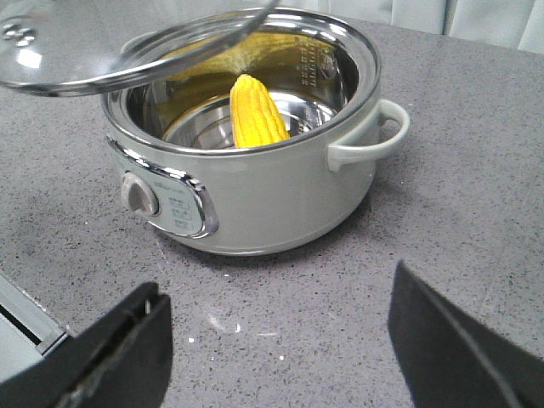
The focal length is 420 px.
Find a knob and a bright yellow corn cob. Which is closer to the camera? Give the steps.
Knob: at (138, 199), depth ~ 33.1 cm
Bright yellow corn cob: at (257, 122), depth ~ 37.2 cm
Depths: 33.1 < 37.2
Answer: knob
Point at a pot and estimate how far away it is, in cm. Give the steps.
Position in the image: (227, 200)
Edges: (127, 207), (379, 83)
Span in pixels = sqrt((379 - 127)**2 + (207 - 83)**2) = 281 px
True span ~ 21.9 cm
Distance from the camera = focal length * true span / span in pixels = 420 * 21.9 / 281 = 32.7 cm
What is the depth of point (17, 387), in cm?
6.8
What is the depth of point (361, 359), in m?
0.312
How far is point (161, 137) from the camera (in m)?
0.430
